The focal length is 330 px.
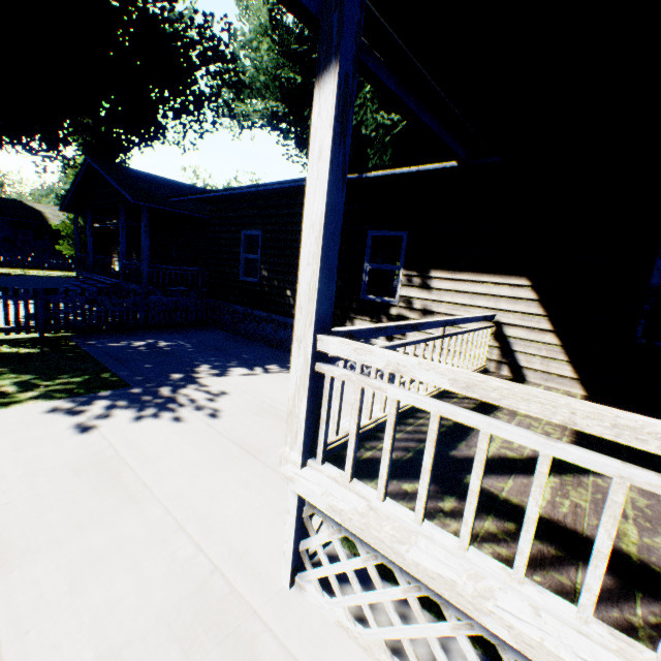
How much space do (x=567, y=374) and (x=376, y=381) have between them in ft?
16.4

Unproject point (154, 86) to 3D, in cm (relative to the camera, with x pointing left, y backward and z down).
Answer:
(1159, -2175, -1607)

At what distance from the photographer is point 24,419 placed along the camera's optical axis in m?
4.71

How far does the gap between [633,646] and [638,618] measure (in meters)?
0.39

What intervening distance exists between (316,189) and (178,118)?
26413 mm

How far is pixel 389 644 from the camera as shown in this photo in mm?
2307

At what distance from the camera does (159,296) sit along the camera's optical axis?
11.2 metres

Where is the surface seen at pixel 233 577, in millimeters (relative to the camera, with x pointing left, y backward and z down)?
(783, -2680, 2006)

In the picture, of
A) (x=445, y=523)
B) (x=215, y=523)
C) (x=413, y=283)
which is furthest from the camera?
(x=413, y=283)

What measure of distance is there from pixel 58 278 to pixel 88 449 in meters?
27.3

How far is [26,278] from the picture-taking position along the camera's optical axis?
73.7 ft

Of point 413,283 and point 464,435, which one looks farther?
point 413,283

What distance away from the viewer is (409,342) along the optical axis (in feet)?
11.8

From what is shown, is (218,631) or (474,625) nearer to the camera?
(474,625)

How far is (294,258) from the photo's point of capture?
30.9ft

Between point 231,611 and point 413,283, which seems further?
point 413,283

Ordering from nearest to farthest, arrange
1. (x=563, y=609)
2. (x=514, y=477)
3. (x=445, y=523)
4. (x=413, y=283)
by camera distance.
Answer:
1. (x=563, y=609)
2. (x=445, y=523)
3. (x=514, y=477)
4. (x=413, y=283)

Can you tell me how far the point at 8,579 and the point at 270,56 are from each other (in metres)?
44.5

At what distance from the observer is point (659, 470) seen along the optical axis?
3.13 meters

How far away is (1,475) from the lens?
356 cm

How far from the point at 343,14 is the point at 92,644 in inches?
166

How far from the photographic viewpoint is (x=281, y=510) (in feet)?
11.4

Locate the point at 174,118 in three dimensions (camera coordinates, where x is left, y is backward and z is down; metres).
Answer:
(9.99, -21.11, -13.56)
